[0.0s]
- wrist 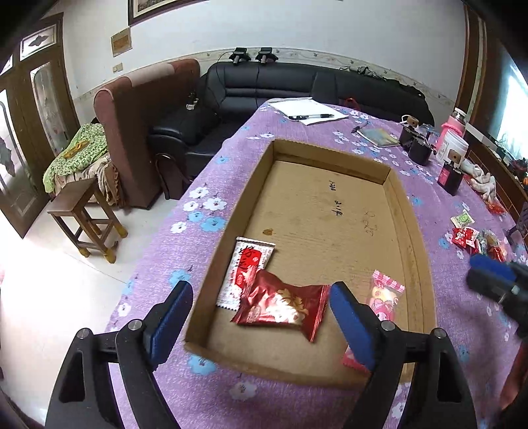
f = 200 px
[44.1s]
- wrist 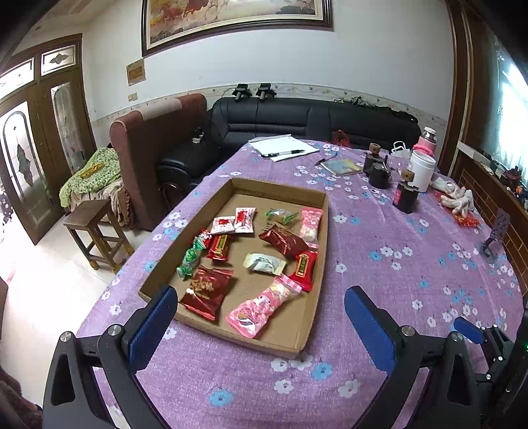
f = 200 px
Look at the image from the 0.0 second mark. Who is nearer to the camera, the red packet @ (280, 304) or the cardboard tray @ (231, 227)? The red packet
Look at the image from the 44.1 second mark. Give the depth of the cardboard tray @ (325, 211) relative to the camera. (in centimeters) Roughly 34.1 cm
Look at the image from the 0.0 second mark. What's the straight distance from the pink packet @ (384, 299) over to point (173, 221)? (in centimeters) Roughly 24.0 cm
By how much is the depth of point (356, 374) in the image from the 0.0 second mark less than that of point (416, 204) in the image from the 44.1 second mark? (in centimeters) 27.5 cm
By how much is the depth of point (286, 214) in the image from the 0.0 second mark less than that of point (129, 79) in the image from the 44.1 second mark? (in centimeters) 128.6 cm
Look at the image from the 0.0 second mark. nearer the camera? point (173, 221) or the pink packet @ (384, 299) The pink packet @ (384, 299)
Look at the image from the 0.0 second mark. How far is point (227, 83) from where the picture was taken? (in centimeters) Roughly 118.9 cm
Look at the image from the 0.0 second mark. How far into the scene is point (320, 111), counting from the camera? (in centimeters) Roughly 51.4 cm
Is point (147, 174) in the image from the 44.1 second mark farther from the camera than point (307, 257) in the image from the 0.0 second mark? Yes
